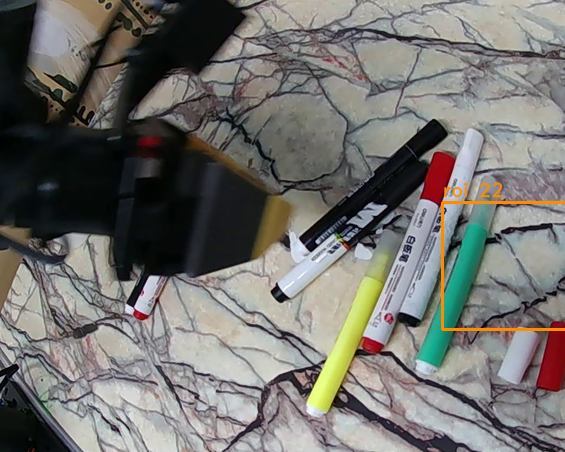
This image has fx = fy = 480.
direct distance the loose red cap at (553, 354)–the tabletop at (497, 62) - 23.5 centimeters
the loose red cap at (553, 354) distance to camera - 22.1 centimeters
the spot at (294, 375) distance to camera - 32.3 centimeters
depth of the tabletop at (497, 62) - 33.7 centimeters
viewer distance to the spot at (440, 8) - 39.7 centimeters
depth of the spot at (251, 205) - 23.4 centimeters
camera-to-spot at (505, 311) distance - 26.1 centimeters
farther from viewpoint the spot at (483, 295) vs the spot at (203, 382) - the spot at (203, 382)
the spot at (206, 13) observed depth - 21.3 centimeters
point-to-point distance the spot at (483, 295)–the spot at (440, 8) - 28.1 centimeters
